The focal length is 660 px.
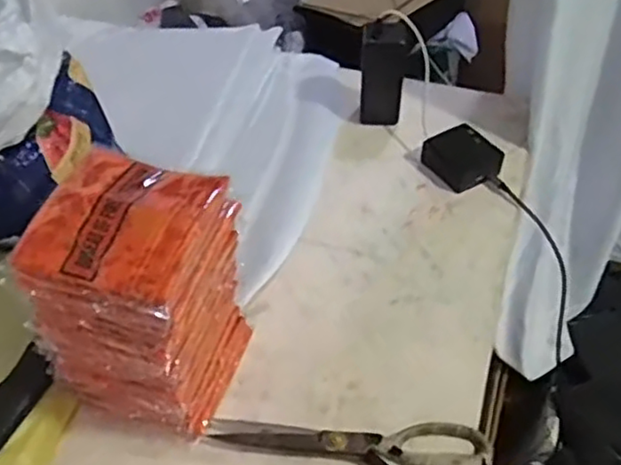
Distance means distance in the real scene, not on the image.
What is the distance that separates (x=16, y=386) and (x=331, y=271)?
1.121ft

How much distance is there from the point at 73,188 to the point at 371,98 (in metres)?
0.475

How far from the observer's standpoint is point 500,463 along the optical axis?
1.026m

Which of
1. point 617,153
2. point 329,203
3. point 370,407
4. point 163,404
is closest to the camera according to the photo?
point 163,404

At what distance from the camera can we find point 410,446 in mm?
595

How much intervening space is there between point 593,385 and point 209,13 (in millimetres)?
1068

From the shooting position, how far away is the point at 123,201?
0.499 meters

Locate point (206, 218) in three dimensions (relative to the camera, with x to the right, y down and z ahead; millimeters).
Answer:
(-79, -11, 503)

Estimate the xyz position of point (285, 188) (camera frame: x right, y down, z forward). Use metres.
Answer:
(-0.031, -0.055, 0.828)

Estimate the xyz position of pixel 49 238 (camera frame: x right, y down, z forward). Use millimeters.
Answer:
(-193, 4, 481)

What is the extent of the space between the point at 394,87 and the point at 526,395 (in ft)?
1.763

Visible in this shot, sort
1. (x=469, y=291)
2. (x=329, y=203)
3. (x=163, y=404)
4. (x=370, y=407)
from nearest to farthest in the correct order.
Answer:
(x=163, y=404), (x=370, y=407), (x=469, y=291), (x=329, y=203)

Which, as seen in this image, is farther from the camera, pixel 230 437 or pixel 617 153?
pixel 617 153

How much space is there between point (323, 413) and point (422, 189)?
12.89 inches

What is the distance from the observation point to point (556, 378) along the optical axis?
106.7cm

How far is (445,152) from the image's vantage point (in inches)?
33.21

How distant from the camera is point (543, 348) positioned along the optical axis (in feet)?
3.436

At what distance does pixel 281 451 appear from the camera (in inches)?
23.44

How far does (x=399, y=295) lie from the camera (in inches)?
28.53

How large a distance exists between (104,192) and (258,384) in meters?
0.258

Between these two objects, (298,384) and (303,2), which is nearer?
(298,384)

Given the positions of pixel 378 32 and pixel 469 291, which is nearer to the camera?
pixel 469 291

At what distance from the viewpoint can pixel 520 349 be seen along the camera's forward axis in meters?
1.069
